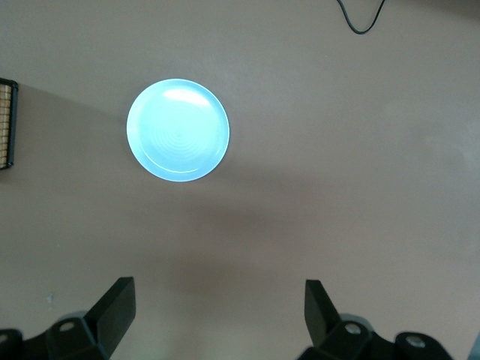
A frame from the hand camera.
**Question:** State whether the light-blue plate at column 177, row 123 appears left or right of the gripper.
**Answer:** Left

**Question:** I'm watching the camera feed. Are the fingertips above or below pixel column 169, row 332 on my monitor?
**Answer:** Above

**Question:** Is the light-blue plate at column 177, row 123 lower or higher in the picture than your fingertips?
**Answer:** Higher

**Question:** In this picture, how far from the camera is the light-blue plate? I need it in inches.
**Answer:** ~21.2 in

